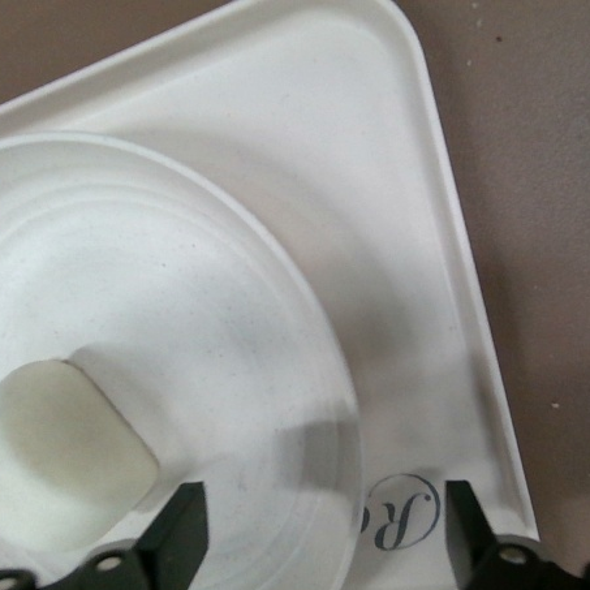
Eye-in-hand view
For the plate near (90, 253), what's the left/right correction for the gripper?
=> 3.4 inches left
Q: lateral offset of the tray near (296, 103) from the end effector's fingertips.
=> 0.3 inches left
What's the forward offset of the plate from the fingertips along the tool axis?
=> approximately 1.2 inches
Along the approach direction, how far is the tray past the fingertips?
=> approximately 0.4 inches
